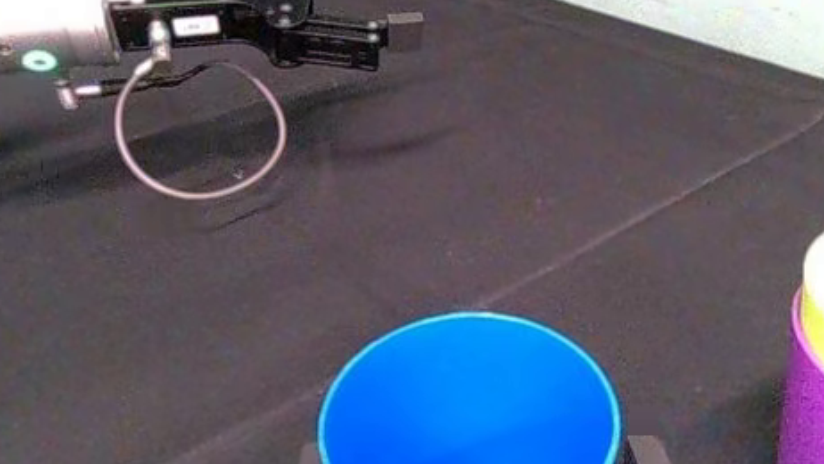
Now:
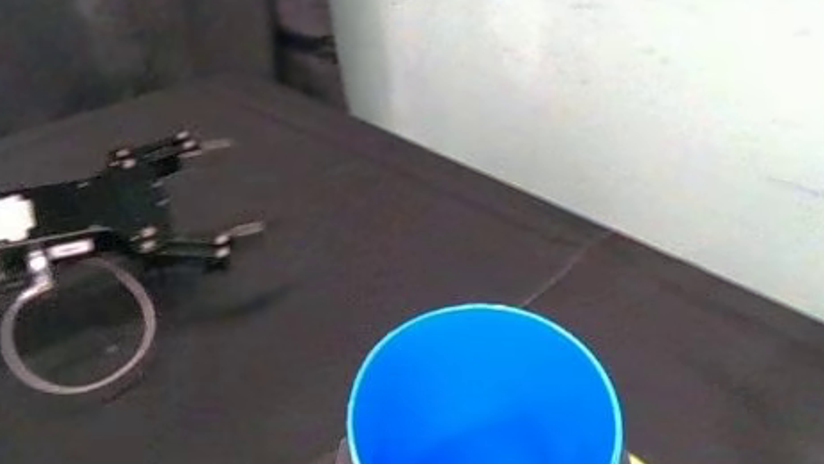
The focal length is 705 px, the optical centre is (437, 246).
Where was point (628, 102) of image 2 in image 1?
out of view
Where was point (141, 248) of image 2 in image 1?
[274, 24]
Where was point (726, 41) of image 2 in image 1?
out of view
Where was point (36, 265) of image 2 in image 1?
[156, 35]
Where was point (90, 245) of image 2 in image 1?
[216, 23]
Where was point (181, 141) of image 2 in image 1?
out of view
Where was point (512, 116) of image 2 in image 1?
[704, 17]
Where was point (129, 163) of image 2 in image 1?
out of view
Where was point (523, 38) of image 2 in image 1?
out of view
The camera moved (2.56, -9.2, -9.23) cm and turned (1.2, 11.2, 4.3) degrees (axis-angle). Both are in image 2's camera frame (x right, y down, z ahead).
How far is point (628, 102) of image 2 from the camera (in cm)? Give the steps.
Match in image 1: out of view, so can't triangulate
Estimated depth ~ 83.4 cm
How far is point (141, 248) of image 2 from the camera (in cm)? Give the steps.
Match in image 1: (274, 24)
Lens distortion: small
Without the rotation = (274, 24) rotated by (-1.2, -11.2, -4.3) degrees = (104, 44)
Parallax in y = 44 - 248 = -204 px
Pixels from centre = 44 - 246 = -202 px
Depth = (focal length * move down - pixels from centre * move ahead) / parallax = (705 * (-9.2) - (-202) * (-9.23)) / (-204) = (-6486 - 1864.46) / (-204) = -8350.46 / (-204) = 40.9 cm
